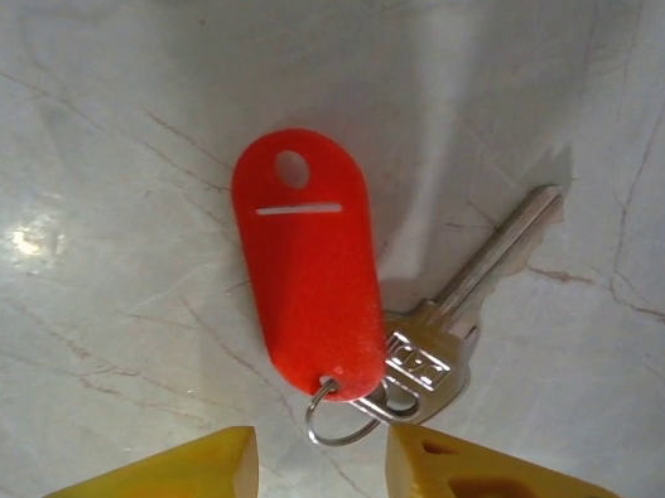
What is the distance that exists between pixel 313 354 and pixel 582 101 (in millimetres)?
60

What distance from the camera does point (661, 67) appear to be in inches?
3.14

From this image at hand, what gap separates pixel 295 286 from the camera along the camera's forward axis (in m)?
0.081

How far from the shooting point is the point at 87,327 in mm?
86

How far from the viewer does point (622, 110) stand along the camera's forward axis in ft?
0.267

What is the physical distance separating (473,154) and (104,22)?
0.059 metres

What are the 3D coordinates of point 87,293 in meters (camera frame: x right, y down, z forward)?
(-0.043, 0.008, 0.084)

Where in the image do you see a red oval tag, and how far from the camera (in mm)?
[304,266], 80 mm

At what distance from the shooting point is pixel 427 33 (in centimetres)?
7.5

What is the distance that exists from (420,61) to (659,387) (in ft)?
0.273

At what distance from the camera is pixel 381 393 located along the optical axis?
0.095m

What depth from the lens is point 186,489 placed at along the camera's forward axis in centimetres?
6.9

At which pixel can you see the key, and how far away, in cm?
(446, 328), 9.2 cm

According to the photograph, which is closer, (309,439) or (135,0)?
(135,0)

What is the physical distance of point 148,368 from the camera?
0.090 meters

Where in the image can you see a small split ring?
(338, 414)

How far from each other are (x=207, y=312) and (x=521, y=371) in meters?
0.062

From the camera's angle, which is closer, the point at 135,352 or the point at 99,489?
the point at 99,489

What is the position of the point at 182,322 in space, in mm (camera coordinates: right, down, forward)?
(-27, 13, 88)
